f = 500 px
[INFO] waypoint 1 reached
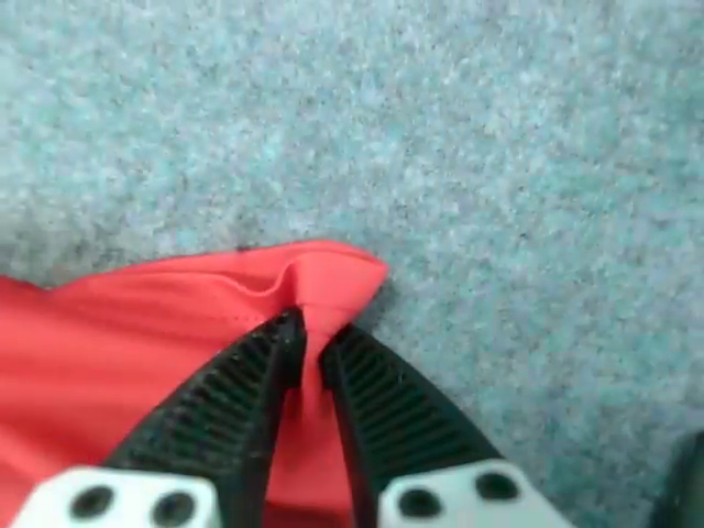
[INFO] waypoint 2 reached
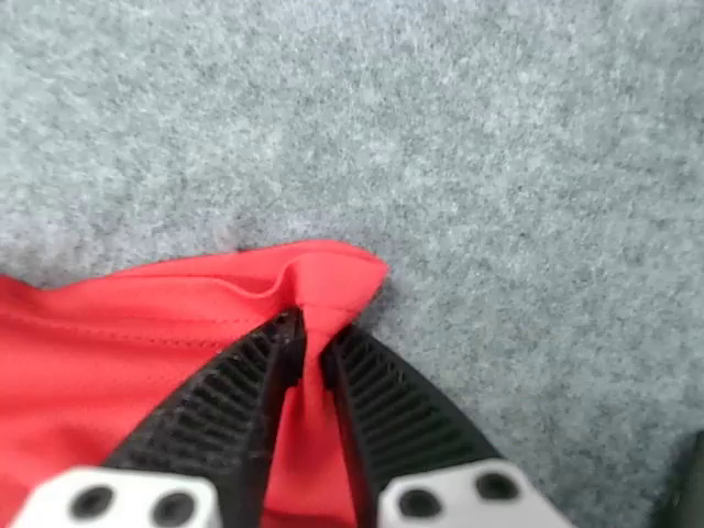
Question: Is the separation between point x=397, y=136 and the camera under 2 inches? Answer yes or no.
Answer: no

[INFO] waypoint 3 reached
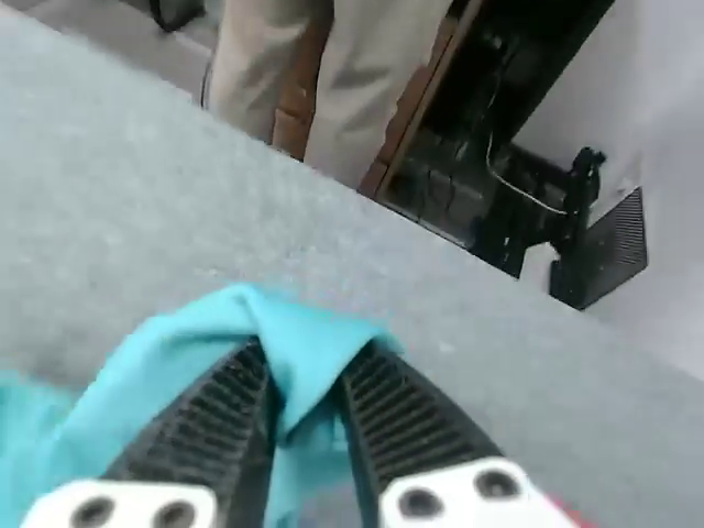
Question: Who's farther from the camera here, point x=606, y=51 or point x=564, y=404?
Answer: point x=606, y=51

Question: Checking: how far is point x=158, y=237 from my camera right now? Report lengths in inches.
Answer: ~16.0 inches

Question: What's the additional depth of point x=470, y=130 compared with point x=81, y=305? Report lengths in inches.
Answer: ~43.9 inches

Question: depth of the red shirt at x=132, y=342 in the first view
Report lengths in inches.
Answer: ~4.6 inches

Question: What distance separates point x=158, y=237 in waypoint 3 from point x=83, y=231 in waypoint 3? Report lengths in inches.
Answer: ~2.2 inches

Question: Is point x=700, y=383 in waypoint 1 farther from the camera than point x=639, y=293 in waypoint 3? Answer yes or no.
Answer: no

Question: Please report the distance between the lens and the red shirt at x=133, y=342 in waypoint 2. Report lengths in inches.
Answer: ~4.7 inches

